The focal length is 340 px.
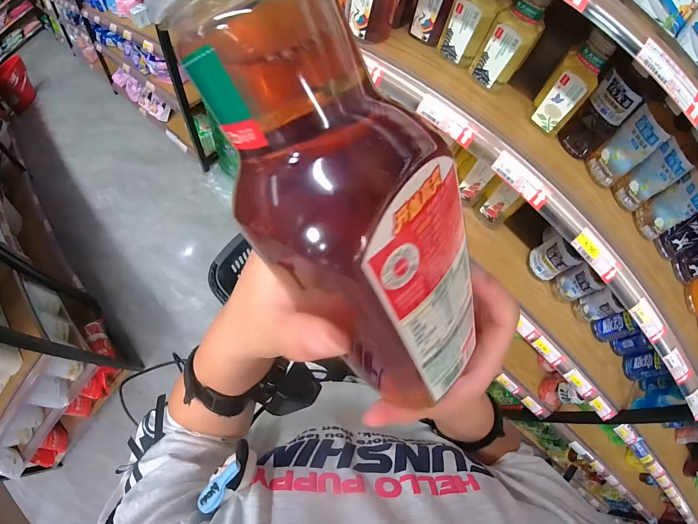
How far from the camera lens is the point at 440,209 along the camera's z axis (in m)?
0.090

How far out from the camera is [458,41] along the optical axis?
1.432 ft

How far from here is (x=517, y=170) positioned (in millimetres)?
437

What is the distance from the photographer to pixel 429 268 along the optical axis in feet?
0.313

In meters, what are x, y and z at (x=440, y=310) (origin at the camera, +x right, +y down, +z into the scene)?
(0.031, 0.016, 0.111)

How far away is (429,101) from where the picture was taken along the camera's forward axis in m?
0.456

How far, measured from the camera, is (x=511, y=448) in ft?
0.969

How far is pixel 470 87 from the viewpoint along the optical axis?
47.0cm

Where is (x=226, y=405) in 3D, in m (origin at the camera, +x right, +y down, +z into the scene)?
(-0.091, 0.106, 0.225)

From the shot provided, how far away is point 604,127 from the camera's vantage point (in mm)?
372

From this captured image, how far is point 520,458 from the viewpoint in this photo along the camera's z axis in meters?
0.272
